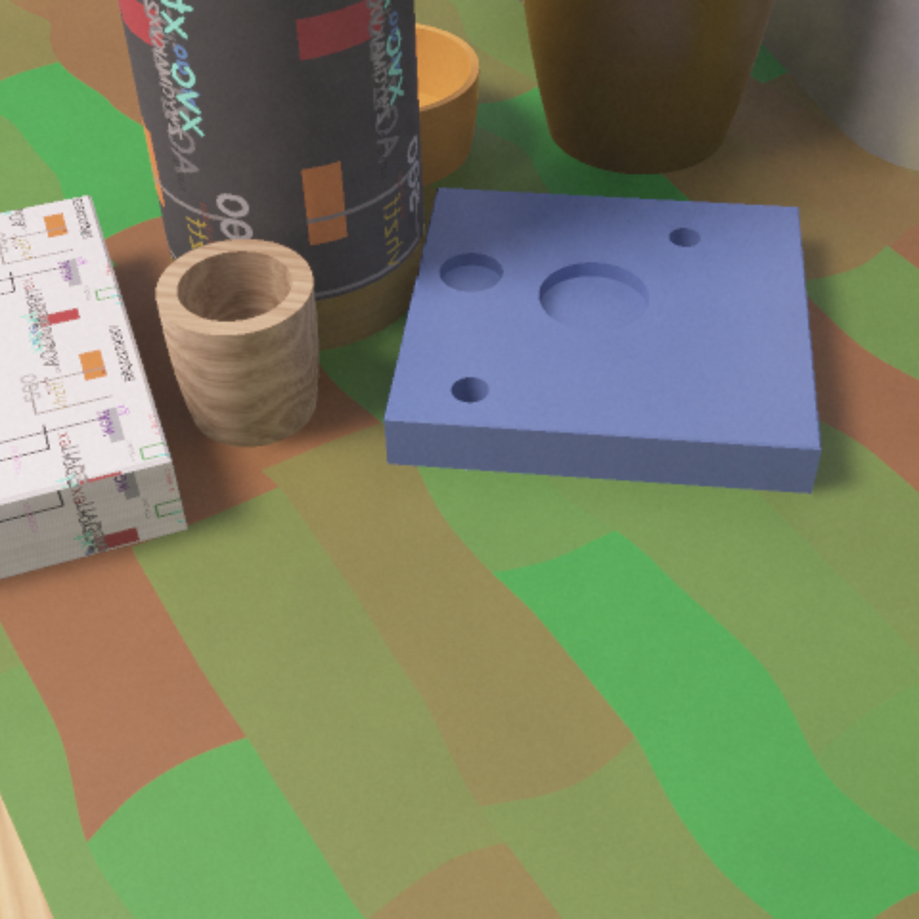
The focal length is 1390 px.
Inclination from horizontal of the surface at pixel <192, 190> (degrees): 90
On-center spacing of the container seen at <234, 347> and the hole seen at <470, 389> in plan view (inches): 2.0
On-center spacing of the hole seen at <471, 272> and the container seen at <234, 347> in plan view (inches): 2.3
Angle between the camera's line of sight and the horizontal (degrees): 45
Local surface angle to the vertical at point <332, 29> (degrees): 0
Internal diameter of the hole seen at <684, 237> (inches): 0.3
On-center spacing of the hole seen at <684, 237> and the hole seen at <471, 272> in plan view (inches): 2.1
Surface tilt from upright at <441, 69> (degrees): 5
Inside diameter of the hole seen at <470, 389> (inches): 0.3
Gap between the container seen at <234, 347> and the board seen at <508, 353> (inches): 0.7
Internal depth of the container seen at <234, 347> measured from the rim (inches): 1.2
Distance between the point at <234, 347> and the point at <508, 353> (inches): 2.4
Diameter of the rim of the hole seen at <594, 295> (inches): 1.0
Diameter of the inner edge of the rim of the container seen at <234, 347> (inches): 0.9
